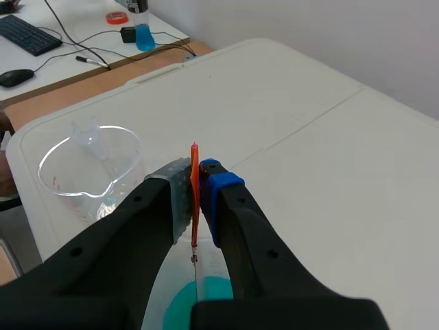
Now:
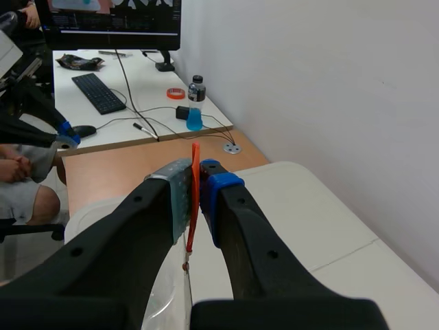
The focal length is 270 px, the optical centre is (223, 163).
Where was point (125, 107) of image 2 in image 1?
[61, 43]
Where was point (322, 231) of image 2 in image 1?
[304, 91]
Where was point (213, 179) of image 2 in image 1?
on the gripper
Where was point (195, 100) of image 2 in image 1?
[137, 10]
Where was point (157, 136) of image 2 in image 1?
[107, 64]
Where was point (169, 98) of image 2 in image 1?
[110, 24]
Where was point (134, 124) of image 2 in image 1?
[76, 57]
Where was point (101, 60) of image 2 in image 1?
[18, 0]
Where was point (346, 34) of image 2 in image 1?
out of view
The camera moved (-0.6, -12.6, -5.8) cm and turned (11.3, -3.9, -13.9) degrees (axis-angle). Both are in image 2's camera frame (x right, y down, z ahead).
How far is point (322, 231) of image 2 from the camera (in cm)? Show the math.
Same point in image 1: (304, 91)
Lens distortion: small
Without the rotation = (304, 91) rotated by (-11.3, 3.9, 13.9) degrees = (331, 168)
Shift in y = 168 - 231 = -63 px
Pixels from centre = 168 - 163 = 5 px
Depth = (focal length * move down - pixels from centre * move ahead) / shift = (270 * (-12.6) - 5 * (-5.8)) / (-63) = (-3402 - (-29)) / (-63) = -3373 / (-63) = 53.5 cm
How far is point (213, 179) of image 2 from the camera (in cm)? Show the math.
Same point in image 1: it moves with the camera, so can't triangulate
Depth by eye ≈ 10.5 cm
